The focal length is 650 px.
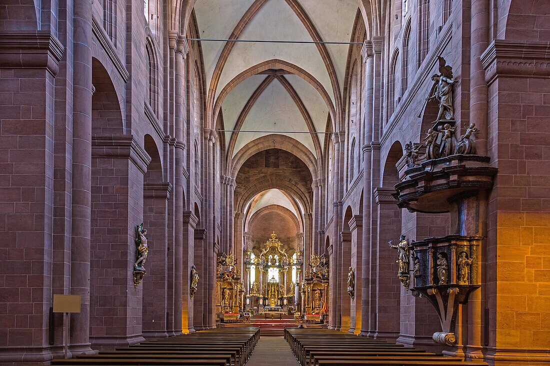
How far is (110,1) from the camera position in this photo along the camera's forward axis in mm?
15148

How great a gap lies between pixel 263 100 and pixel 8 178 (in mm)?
33225

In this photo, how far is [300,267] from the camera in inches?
2518

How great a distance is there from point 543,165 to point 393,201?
10173mm

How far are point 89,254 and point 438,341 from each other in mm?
6631

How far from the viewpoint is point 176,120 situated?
939 inches

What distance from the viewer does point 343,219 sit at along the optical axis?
3300 centimetres

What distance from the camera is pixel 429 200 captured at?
41.7 ft

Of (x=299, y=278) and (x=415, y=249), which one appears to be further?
(x=299, y=278)

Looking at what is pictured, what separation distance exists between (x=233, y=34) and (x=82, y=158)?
22059 millimetres

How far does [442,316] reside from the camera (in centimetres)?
1214

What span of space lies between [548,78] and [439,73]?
3.04m

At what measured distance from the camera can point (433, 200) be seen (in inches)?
499

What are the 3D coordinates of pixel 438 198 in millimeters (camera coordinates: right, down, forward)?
(3134, 307, 12523)

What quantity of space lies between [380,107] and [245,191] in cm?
3211

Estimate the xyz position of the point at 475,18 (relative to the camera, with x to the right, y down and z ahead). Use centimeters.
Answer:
(372, -307, 1212)

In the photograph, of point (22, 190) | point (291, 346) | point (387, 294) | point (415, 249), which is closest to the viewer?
point (22, 190)

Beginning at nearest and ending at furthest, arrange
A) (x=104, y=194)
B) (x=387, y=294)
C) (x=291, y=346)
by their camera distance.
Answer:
(x=104, y=194)
(x=387, y=294)
(x=291, y=346)

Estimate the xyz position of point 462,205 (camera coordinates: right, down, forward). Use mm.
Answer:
(3402, 418, 11852)

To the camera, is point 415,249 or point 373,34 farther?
point 373,34

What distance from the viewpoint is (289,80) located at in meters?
40.7

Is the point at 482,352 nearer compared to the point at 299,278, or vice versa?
the point at 482,352

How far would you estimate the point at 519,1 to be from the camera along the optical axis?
11133 mm
